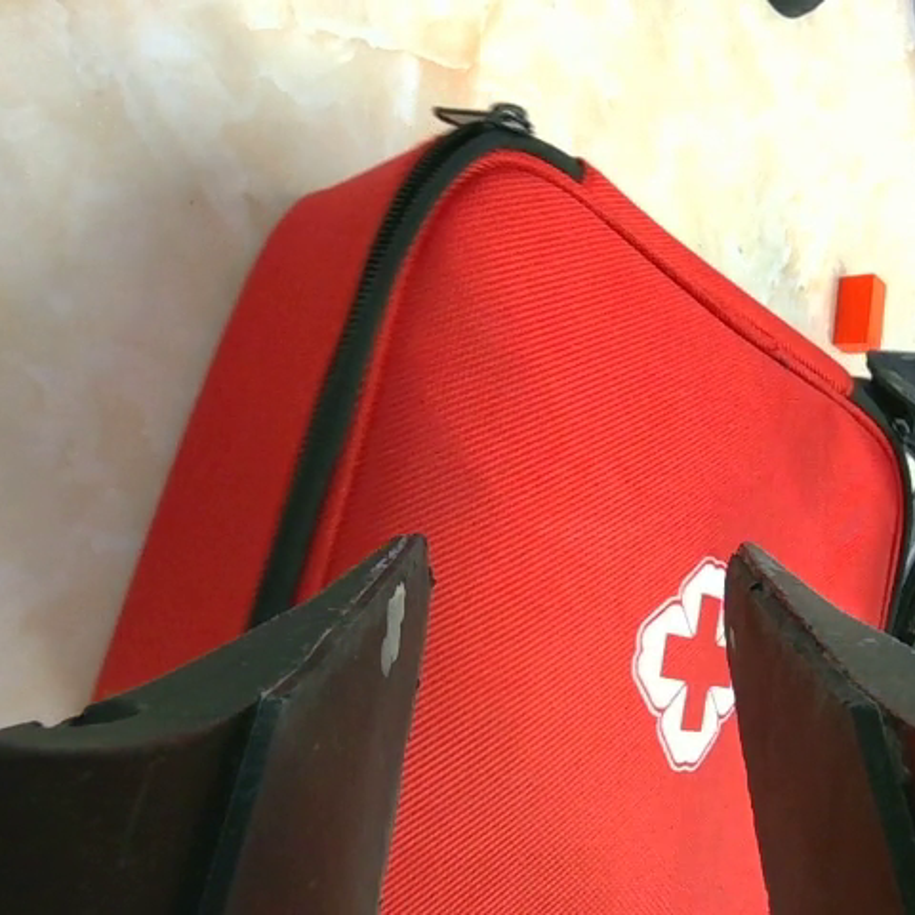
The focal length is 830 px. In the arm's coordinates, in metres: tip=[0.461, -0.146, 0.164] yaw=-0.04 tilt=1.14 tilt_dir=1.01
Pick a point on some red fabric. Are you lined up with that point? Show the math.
Red fabric: pixel (609, 427)
Going straight down, the gripper lands at: (218, 533)
Error right in the picture ≈ 0.070 m
Error up in the picture ≈ 0.032 m
Picture right, in the arm's axes = (cos(yaw), sin(yaw)) = (cos(-0.04), sin(-0.04)) = (0.999, -0.040)
Picture up, in the arm's axes = (-sin(yaw), cos(yaw)) = (0.040, 0.999)
Move = error right × picture right + error up × picture up = 0.070 × (0.999, -0.040) + 0.032 × (0.040, 0.999) = (0.071, 0.029) m
Goal = tip + move = (0.461, -0.146) + (0.071, 0.029) = (0.532, -0.117) m
Distance to move = √(0.071² + 0.029²) = 0.077 m
Lined up (within 0.02 m)? 0.077 ≥ 0.02, so no
